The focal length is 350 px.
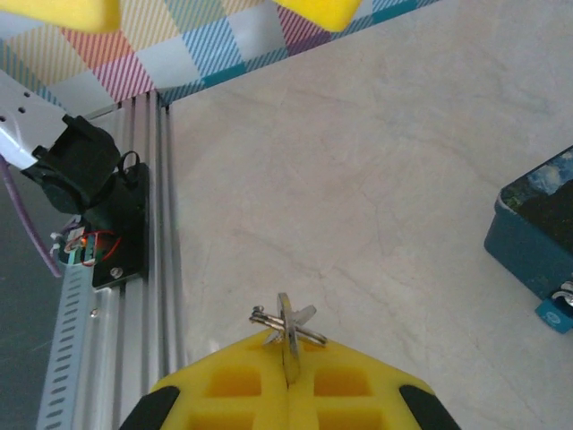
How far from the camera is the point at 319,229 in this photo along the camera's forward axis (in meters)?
0.39

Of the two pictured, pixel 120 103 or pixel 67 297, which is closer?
pixel 67 297

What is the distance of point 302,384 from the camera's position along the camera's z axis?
6.5 centimetres

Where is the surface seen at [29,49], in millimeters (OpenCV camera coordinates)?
(-415, -272, 571)

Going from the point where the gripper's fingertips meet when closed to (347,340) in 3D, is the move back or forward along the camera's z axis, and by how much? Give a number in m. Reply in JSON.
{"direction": "forward", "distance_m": 0.223}

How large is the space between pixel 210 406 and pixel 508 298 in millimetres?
322

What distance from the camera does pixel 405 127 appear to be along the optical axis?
1.474 feet

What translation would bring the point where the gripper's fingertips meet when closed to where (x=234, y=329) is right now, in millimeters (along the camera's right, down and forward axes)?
(-49, 77, 257)

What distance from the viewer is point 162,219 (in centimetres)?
46.2

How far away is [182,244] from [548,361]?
37.4 centimetres

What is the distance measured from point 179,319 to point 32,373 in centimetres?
17.4

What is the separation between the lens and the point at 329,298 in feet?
1.12

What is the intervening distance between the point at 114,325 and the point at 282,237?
0.687 feet

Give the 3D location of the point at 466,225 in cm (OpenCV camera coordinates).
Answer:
(18.4, 0.9, 35.1)

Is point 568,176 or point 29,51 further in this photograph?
point 29,51

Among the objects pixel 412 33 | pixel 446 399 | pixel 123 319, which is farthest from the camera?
pixel 412 33

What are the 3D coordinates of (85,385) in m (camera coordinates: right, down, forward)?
(-0.199, 0.171, 0.351)

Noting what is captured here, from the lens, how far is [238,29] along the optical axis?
626 mm

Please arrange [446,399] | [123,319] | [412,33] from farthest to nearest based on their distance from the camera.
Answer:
[412,33] > [123,319] > [446,399]

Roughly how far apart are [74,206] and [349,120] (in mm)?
355

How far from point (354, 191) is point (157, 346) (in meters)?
0.27

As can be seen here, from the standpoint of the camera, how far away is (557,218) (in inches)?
10.04

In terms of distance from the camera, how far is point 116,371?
1.158ft

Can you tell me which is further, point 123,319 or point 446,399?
point 123,319

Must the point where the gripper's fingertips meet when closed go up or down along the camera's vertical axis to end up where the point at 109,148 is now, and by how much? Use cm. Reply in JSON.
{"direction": "up", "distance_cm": 11.1}

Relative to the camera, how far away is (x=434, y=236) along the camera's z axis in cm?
35.3

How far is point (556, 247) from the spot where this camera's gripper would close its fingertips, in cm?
24.4
